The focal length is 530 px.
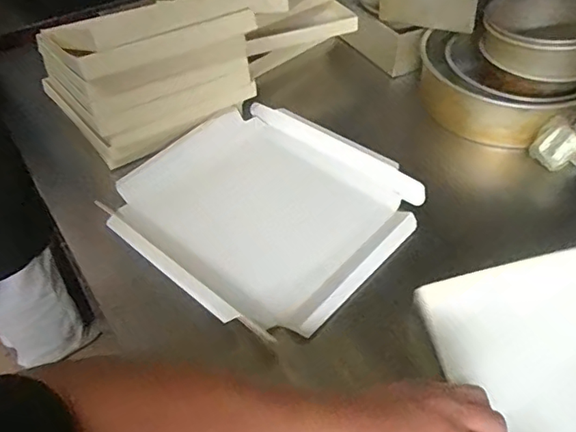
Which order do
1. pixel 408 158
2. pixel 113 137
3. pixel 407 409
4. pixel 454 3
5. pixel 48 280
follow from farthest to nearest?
1. pixel 48 280
2. pixel 408 158
3. pixel 454 3
4. pixel 113 137
5. pixel 407 409

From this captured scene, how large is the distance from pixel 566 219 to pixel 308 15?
0.513 metres

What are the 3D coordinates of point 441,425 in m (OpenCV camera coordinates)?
(0.118, 0.162, 0.413)

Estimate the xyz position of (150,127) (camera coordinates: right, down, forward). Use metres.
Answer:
(-0.183, -0.118, 0.695)

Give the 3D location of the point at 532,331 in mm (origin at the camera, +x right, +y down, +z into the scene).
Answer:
(240, 114, 531)

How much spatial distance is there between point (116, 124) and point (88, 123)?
0.125 feet

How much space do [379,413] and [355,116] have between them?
607 millimetres

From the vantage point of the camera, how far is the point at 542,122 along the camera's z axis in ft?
2.412

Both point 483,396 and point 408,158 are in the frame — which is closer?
point 483,396

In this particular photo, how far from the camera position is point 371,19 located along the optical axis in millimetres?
881

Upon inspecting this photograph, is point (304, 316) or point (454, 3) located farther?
point (454, 3)

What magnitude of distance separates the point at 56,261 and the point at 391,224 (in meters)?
0.729

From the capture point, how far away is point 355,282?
59.5cm

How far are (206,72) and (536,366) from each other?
502 mm

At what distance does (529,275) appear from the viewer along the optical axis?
1.815ft

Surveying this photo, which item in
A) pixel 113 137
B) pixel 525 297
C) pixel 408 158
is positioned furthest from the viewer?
pixel 408 158

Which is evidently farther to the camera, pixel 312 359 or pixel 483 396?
pixel 312 359

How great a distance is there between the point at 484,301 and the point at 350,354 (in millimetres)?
149

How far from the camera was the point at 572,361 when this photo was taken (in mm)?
511

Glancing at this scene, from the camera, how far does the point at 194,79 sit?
2.211 ft

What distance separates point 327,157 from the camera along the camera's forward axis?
2.469ft

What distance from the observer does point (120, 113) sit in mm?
651

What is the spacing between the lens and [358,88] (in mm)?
912
